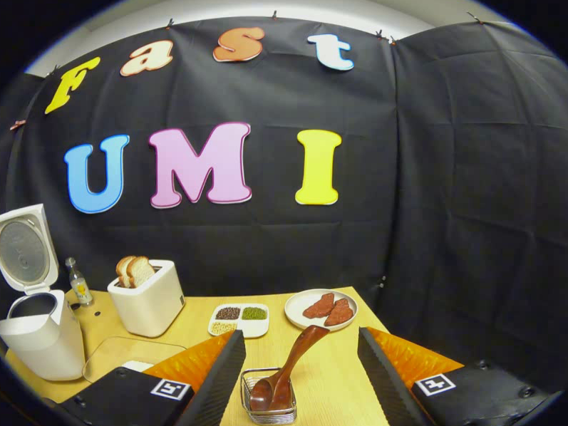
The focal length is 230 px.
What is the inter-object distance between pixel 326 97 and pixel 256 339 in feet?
3.00

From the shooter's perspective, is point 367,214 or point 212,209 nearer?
point 212,209

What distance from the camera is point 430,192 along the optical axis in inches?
27.65

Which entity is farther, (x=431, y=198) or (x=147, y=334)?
(x=431, y=198)

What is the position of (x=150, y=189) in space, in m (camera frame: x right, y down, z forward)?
(-0.461, -0.100, 0.682)

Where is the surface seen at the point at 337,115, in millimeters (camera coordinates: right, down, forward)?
(193, -421, 770)

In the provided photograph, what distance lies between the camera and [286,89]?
28.49 inches

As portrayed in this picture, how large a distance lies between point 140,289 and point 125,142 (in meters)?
0.59

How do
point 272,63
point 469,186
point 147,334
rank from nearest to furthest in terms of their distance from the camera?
point 147,334 < point 469,186 < point 272,63

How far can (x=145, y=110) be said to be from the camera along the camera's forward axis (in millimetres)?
632

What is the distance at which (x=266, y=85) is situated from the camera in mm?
708

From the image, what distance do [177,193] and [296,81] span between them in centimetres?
62.9

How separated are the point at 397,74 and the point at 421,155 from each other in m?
0.51

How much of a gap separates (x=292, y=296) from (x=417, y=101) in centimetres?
96.8

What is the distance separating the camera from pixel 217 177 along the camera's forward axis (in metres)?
0.72

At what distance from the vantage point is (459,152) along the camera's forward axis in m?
0.58

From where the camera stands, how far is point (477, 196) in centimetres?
52.3

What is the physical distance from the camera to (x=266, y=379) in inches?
9.87

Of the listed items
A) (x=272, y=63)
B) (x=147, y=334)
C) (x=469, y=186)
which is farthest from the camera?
(x=272, y=63)

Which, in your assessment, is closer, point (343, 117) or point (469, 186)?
point (469, 186)

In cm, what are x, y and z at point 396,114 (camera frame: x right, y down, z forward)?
(47.8, -50.4, 81.9)

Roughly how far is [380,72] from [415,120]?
322mm

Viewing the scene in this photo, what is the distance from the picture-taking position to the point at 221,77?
26.40 inches
